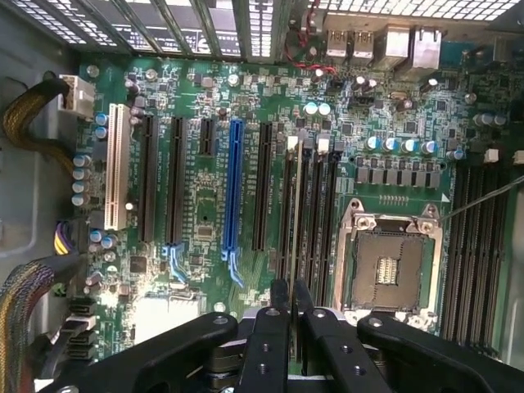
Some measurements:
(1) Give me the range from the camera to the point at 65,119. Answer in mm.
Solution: Looks like 220 millimeters.
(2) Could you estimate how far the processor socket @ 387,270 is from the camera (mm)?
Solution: 235 millimeters.
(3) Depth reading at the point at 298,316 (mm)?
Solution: 120 millimeters, roughly.
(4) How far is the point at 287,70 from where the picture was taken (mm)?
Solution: It's about 227 millimeters away.
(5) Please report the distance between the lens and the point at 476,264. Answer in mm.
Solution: 235 millimeters.
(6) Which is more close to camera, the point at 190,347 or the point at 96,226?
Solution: The nearer one is the point at 190,347.
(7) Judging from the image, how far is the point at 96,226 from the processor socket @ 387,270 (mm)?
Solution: I'd say 212 millimeters.
